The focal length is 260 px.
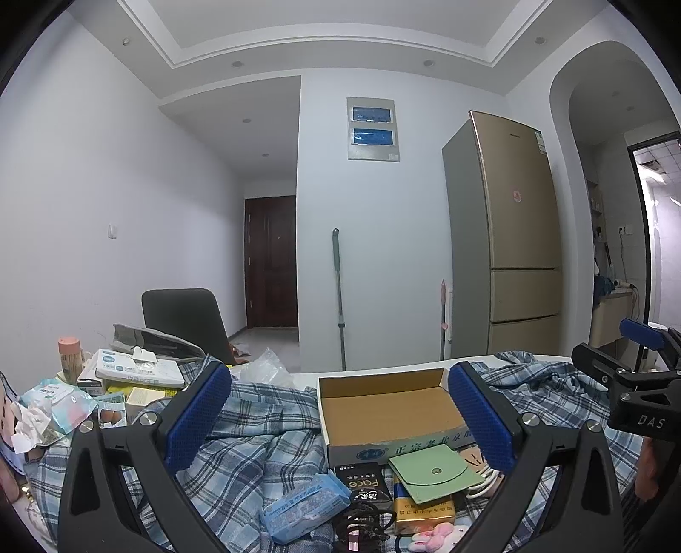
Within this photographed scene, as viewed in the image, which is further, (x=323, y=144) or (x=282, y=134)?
(x=282, y=134)

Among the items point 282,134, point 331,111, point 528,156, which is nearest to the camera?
point 528,156

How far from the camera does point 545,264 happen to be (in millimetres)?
1031

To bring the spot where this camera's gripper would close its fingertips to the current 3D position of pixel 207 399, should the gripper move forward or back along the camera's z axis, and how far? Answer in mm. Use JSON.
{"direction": "back", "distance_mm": 47}

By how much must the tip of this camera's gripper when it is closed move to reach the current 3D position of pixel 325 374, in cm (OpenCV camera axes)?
(-3.3, 16.0, 42.9)

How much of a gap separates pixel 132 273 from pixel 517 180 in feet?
8.137

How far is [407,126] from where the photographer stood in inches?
57.79

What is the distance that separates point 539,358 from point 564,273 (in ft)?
3.648

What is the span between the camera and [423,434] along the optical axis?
0.304 metres

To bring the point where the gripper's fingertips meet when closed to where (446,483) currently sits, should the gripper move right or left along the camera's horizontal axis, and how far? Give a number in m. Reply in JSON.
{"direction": "right", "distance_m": 0.097}

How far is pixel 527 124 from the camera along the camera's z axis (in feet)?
4.337

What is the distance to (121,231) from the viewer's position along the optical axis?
131.7 centimetres

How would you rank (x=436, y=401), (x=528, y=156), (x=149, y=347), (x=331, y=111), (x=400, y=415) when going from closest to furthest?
(x=400, y=415)
(x=436, y=401)
(x=149, y=347)
(x=528, y=156)
(x=331, y=111)

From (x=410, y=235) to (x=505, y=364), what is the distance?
1098 millimetres

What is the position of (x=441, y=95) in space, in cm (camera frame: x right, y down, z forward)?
(75.7, -143.2, 146.1)

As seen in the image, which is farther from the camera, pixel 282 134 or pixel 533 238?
pixel 282 134

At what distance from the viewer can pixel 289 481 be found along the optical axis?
0.698 ft

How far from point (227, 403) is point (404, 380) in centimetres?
29.6

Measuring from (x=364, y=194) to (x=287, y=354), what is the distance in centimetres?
210.8

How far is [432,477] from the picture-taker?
0.188m

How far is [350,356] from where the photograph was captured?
59.96 inches

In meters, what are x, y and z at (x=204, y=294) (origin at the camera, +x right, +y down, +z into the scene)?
(-0.514, 0.028, 0.898)

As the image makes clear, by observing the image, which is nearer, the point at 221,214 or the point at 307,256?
the point at 307,256

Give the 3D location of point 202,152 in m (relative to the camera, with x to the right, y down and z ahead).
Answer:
(-1.578, -1.547, 2.401)

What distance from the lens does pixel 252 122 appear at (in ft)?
6.942

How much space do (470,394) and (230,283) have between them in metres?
3.795

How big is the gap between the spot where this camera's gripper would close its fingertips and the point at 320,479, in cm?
14.5
